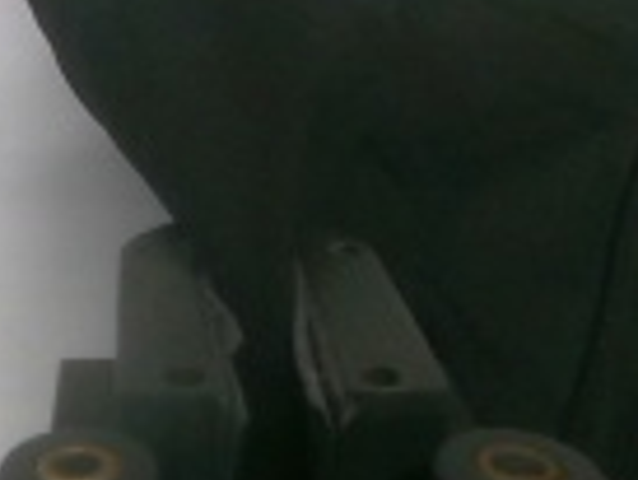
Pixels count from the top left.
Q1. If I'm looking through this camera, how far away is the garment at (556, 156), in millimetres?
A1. Roughly 184 millimetres.

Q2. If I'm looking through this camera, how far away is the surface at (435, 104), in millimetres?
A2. Roughly 174 millimetres.

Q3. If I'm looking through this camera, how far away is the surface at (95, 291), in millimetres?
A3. Roughly 149 millimetres.

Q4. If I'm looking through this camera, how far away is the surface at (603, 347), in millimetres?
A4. Roughly 174 millimetres.

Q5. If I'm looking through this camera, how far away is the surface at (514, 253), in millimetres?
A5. Roughly 174 millimetres.

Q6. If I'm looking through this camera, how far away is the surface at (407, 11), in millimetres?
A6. Roughly 177 millimetres.

